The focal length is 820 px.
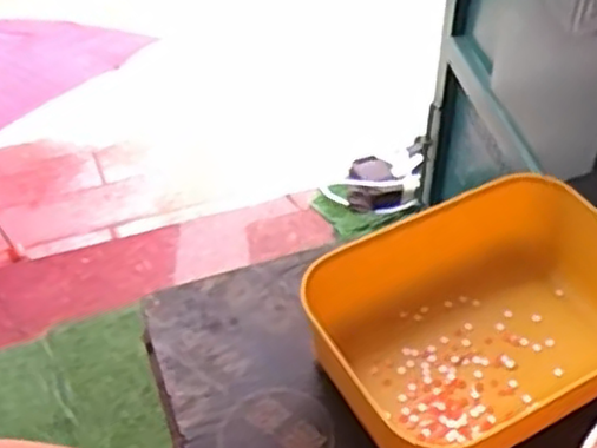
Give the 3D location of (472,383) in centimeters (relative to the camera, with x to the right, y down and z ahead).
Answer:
(10.1, 9.3, 46.6)

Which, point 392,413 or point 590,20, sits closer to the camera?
point 392,413

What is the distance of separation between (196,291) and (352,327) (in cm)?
10.4

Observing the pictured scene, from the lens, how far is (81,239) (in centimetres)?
202.7

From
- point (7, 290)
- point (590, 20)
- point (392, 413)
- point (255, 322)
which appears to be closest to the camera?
point (392, 413)

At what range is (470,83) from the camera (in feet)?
4.54

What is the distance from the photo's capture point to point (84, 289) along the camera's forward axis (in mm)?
1639

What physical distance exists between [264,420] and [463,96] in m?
1.08

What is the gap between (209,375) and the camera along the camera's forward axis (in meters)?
0.47

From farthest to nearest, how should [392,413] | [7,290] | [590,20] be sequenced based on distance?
[7,290] > [590,20] > [392,413]

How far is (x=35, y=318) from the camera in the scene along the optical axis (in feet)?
5.28

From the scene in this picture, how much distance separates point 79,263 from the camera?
1.73 m

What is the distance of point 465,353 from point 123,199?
1.83 metres

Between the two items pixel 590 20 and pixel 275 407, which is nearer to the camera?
pixel 275 407

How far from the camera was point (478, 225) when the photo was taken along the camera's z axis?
510mm

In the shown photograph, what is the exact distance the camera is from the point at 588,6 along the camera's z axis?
0.95 meters

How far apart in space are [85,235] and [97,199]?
186mm

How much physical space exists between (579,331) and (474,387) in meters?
0.08

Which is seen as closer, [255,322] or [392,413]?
[392,413]

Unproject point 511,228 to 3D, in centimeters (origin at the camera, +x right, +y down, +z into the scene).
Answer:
(13.6, 0.3, 51.6)

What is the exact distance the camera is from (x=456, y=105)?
145.8 centimetres

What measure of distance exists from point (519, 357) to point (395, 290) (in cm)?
8.4

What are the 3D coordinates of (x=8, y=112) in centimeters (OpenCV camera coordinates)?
(-53.3, -20.4, 154.9)
